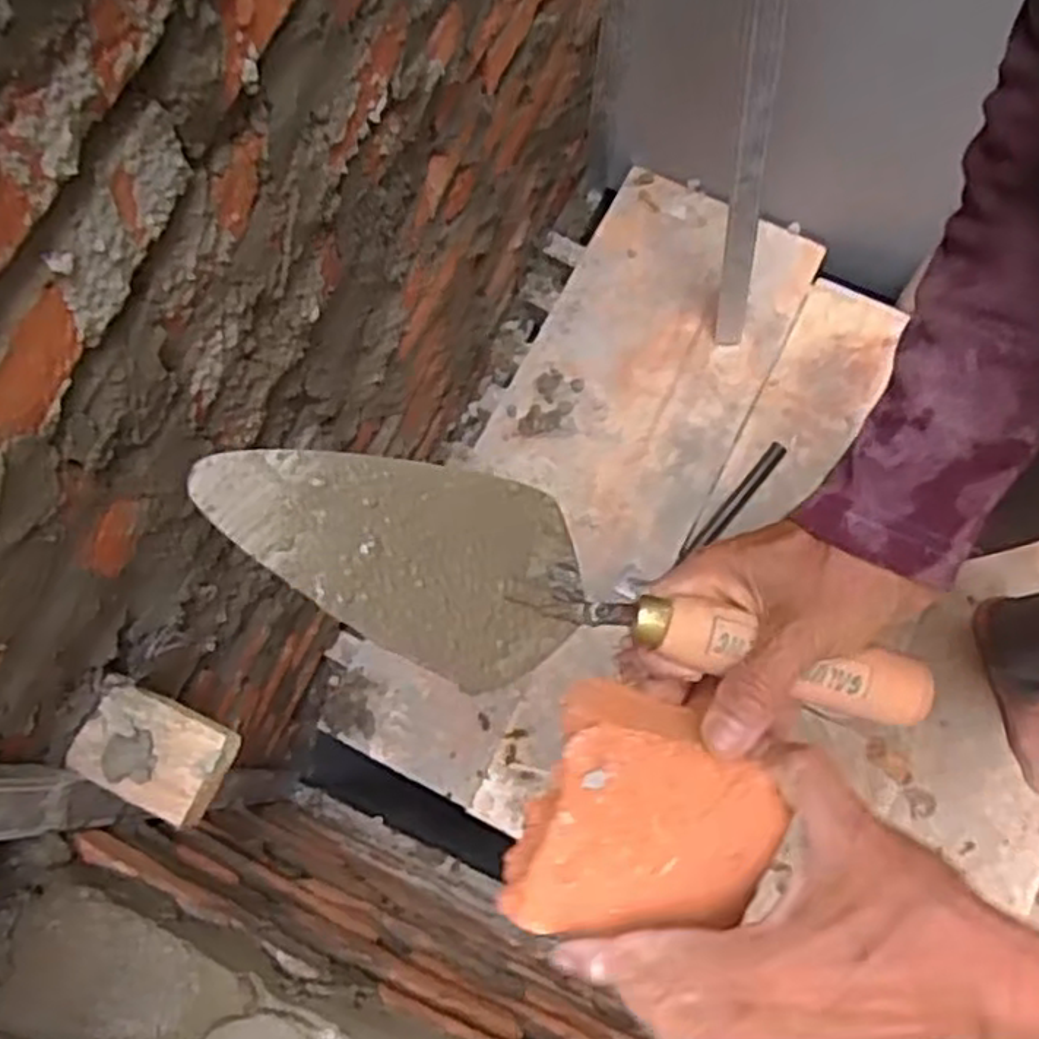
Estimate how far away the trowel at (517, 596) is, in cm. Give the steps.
Opposite edges: (271, 453), (886, 726)
Physical span ≈ 29.2 cm
Span in the image = √((886 - 271)² + (726 - 453)²) = 673 px
Focal length ≈ 950 px
Distance from the camera = focal length · physical span / span in the image = 950 · 29.2 / 673 = 41.2 cm
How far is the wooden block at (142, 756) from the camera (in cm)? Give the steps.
Opposite edges: (86, 720), (220, 788)
Physical span ≈ 9.1 cm
Span in the image = √((220 - 86)² + (788 - 720)²) = 150 px
Distance from the camera = focal length · physical span / span in the image = 950 · 9.1 / 150 = 57.6 cm
